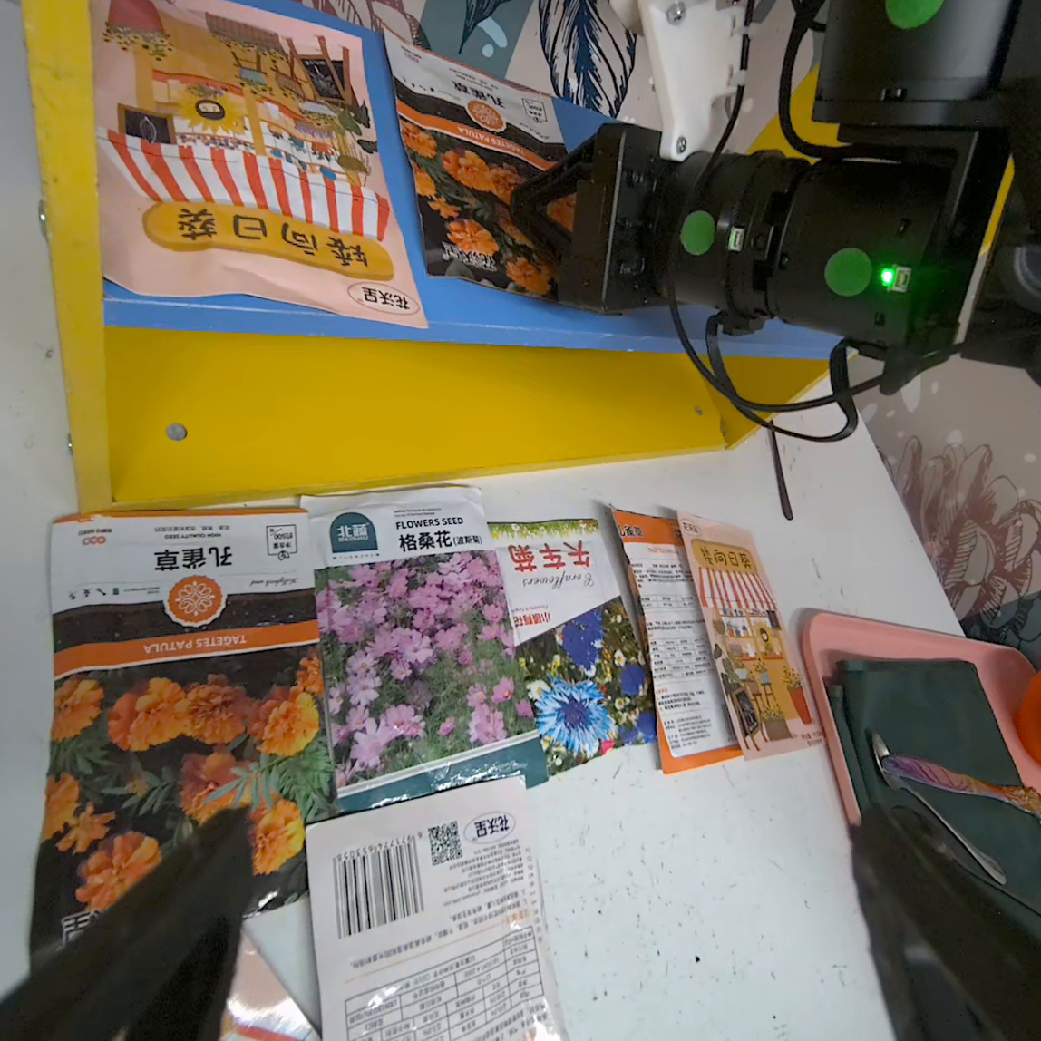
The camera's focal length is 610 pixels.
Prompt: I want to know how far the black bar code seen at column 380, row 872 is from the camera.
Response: 0.281 m

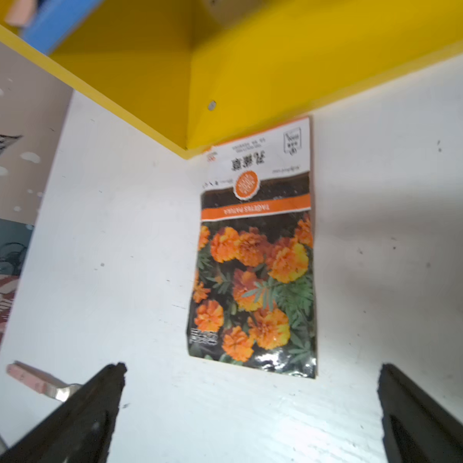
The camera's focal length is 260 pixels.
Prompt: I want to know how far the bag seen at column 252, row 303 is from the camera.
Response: 0.193 m

